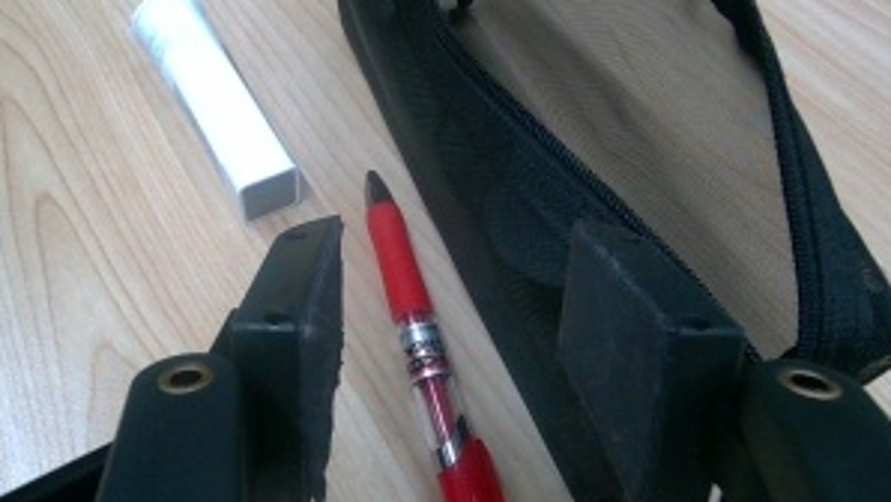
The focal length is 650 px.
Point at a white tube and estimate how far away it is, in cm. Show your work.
Pixel: (213, 103)
Edge pixels: (188, 119), (245, 85)
Apparent span = √((245 - 188)² + (119 - 85)²) = 66 px
Physical span ≈ 2.1 cm
Depth = focal length × physical span / apparent span = 650 × 2.1 / 66 = 20.7 cm
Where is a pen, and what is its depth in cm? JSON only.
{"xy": [438, 380], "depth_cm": 17.1}
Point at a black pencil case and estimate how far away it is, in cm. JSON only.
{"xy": [593, 141], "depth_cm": 23.6}
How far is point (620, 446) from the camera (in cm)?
8.4
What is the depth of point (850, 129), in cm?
25.0
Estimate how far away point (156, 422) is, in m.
0.063
